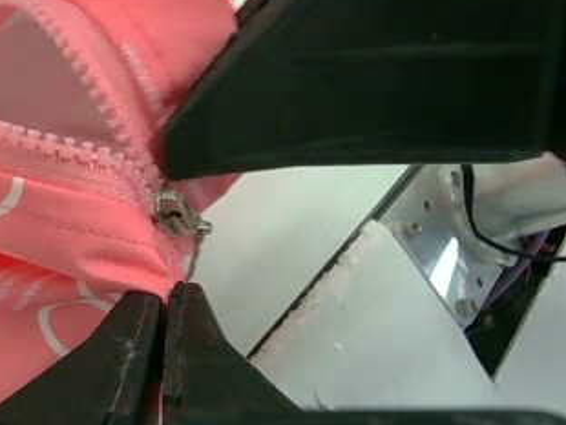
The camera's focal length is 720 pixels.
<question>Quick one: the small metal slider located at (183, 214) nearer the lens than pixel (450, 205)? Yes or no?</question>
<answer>Yes.</answer>
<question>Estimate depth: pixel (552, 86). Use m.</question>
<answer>Pixel (552, 86) sits 0.152 m from the camera.</answer>
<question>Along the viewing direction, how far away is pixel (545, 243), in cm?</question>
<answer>The range from the camera to pixel (545, 243) is 52.9 cm.</answer>
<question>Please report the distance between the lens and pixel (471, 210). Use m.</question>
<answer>The distance from the camera to pixel (471, 210) is 0.475 m.</answer>
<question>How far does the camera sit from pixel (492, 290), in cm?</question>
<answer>The camera sees pixel (492, 290) at a depth of 47.3 cm.</answer>
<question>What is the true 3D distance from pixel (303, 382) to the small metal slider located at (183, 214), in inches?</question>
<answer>The distance from pixel (303, 382) to the small metal slider located at (183, 214) is 8.2 in.</answer>
